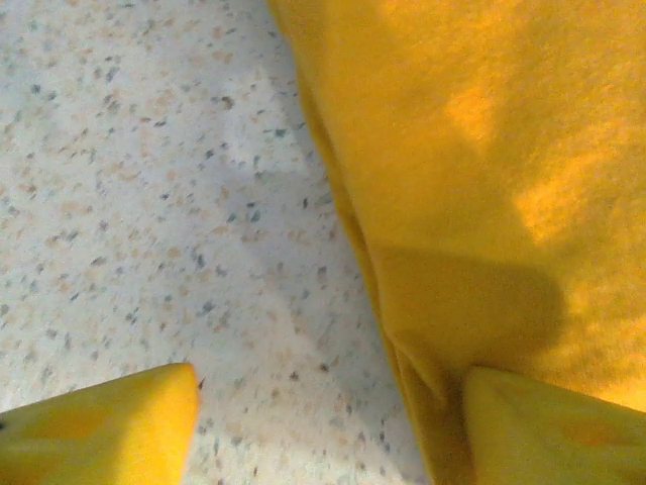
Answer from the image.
What's the distance to the spot at (79, 311) from the camera position? 120 mm
How far does the camera sit from the spot at (312, 322)? 107 mm
The spot at (523, 317) or the spot at (187, 344): which one is farther away from the camera? The spot at (187, 344)
Measure how far the spot at (312, 322) and the spot at (187, 344) are from each other. 38 mm
What's the z-distance of the spot at (470, 463) from the camera? 96 mm
Distance from camera to the spot at (339, 239): does it exceed 50 mm? Yes
How far does the spot at (491, 217) lie from the point of view of this shot? 91 mm
